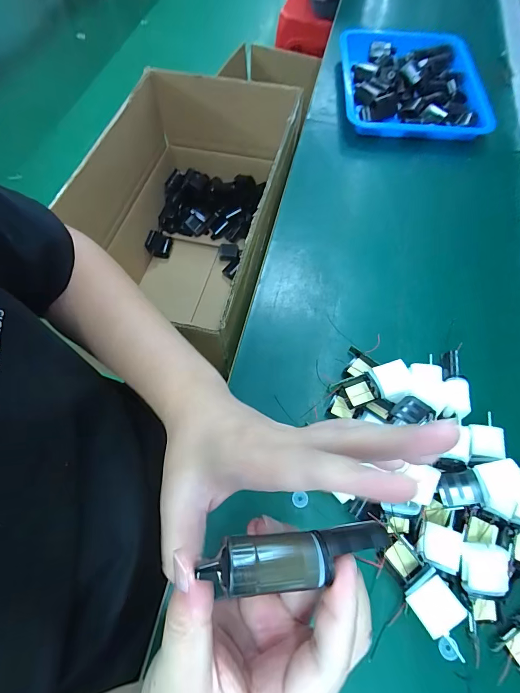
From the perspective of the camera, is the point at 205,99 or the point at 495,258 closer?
the point at 495,258

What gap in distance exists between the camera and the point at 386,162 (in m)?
0.610

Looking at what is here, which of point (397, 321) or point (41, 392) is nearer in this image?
point (41, 392)

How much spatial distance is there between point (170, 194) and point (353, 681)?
888mm

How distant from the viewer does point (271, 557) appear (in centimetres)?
16.0

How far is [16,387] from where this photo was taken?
22.5 centimetres

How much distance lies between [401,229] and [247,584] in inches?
21.29

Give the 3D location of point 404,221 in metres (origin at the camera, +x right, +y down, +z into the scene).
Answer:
(0.234, -0.203, 0.553)

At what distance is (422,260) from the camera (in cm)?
51.2

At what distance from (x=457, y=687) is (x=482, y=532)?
5.19 inches

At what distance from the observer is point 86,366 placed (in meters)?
0.301

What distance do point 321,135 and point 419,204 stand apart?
0.743ft

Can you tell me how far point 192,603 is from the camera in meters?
0.158

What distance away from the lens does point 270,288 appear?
18.98 inches

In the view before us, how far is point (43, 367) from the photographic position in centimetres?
25.4

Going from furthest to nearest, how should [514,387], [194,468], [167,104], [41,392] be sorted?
[167,104]
[514,387]
[41,392]
[194,468]

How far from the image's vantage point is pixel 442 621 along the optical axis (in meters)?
0.292

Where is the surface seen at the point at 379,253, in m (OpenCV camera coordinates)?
(0.182, -0.142, 0.522)

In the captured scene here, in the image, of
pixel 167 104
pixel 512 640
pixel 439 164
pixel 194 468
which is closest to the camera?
pixel 194 468

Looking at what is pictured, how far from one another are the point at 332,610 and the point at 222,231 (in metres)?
0.782

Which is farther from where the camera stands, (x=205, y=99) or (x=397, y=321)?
(x=205, y=99)

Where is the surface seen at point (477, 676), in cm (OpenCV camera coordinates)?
(19.3, 29.3, 30.3)

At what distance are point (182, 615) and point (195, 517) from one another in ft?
0.155
